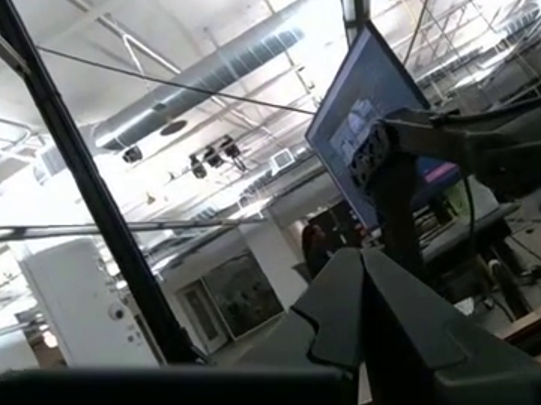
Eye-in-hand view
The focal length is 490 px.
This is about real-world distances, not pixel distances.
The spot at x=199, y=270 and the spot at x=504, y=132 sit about 514 centimeters from each other.
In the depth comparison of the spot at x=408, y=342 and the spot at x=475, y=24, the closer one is the spot at x=408, y=342.
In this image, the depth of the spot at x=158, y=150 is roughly 484 centimeters.
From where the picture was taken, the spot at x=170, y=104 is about 403 centimeters away.
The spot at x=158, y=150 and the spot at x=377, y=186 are 443 centimeters apart.
